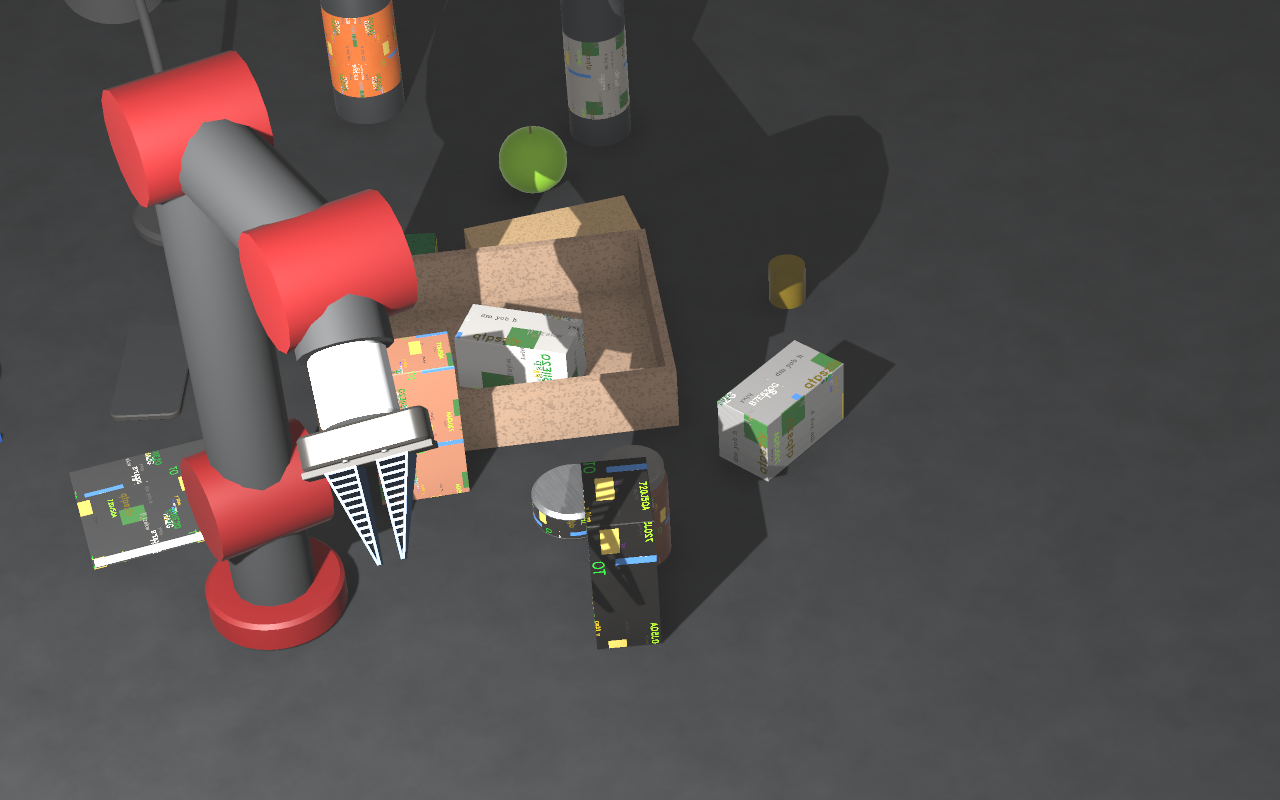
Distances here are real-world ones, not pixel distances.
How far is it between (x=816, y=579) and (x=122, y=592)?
2.299 ft

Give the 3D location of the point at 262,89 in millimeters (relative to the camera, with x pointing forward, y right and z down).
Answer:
(3287, -488, -401)

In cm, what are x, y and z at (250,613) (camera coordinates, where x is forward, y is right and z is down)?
(249.2, -38.1, 20.9)

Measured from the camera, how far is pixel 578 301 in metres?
2.90

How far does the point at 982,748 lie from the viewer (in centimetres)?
235.7

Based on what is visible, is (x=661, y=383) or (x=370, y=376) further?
(x=661, y=383)

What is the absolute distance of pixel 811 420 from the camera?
2674 millimetres

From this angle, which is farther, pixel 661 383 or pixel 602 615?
pixel 661 383

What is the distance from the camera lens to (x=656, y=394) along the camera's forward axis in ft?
8.86

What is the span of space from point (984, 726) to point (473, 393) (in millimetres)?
657

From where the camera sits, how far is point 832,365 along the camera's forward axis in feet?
8.78

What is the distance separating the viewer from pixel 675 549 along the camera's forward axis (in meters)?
2.58

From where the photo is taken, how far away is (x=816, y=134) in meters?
3.15

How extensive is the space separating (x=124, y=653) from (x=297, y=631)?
17.6 cm

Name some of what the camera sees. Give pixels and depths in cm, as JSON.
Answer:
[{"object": "cylinder", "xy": [787, 281], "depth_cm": 285.4}]

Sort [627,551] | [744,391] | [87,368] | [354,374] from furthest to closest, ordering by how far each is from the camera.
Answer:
[87,368], [744,391], [627,551], [354,374]

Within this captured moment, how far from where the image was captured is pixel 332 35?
123.75 inches

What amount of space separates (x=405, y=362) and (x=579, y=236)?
0.38 metres
